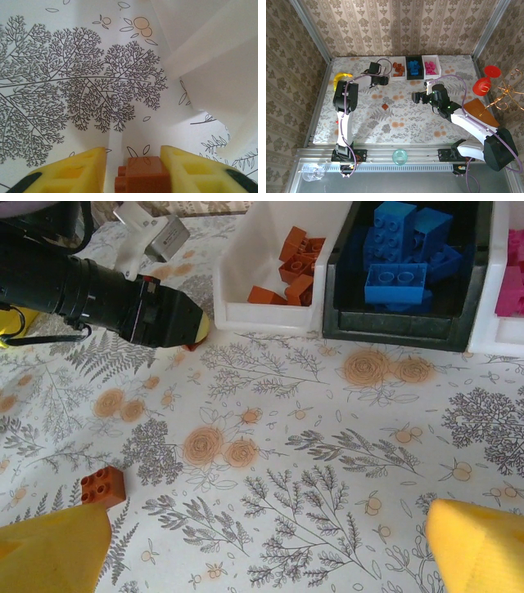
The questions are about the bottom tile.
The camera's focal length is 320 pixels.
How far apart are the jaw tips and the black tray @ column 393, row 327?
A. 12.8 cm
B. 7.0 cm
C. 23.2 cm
C
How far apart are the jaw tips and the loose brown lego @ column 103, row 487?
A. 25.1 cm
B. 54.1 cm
A
